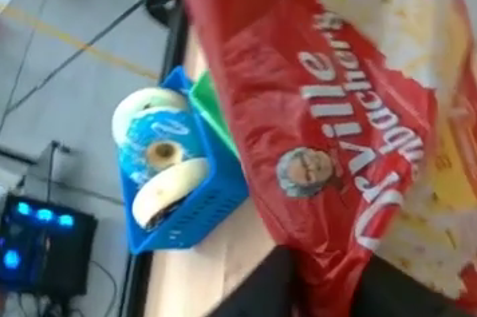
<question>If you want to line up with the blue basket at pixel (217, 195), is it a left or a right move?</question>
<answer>left</answer>
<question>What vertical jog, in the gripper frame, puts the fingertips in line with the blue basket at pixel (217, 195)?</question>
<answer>7.3 cm down</answer>
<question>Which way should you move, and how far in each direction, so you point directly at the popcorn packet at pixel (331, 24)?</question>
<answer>0.3 cm to the right / 5.6 cm up</answer>
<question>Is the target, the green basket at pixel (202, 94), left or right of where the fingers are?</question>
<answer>left</answer>
